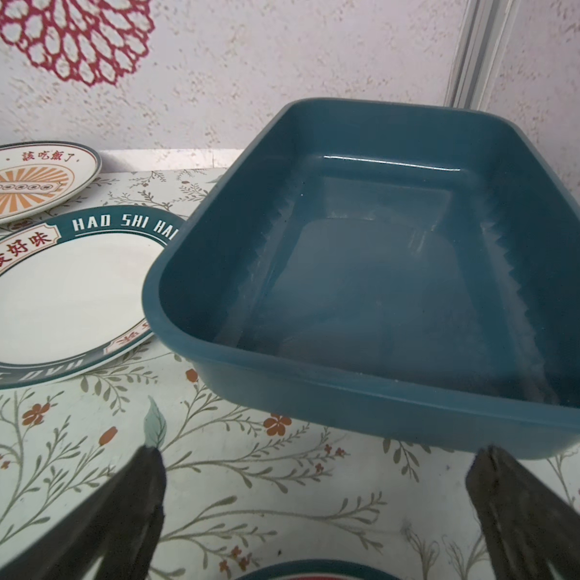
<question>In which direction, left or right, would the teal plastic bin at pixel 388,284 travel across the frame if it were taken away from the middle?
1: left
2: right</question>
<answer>2</answer>
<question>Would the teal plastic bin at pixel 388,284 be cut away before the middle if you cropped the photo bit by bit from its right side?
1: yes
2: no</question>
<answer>1</answer>
